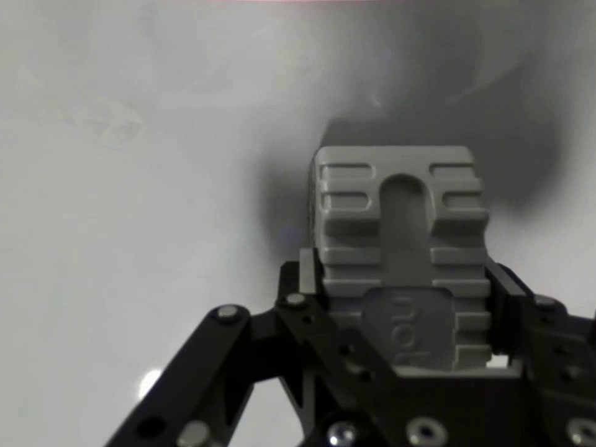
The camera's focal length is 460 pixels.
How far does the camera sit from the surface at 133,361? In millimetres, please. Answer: Around 189 millimetres
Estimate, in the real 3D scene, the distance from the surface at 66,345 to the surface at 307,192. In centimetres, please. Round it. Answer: Around 12 centimetres
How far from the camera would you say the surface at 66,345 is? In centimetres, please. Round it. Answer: Around 19 centimetres
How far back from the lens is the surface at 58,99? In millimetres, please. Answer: Around 177 millimetres
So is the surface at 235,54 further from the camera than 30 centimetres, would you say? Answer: No
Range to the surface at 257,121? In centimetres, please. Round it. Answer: Around 18 centimetres
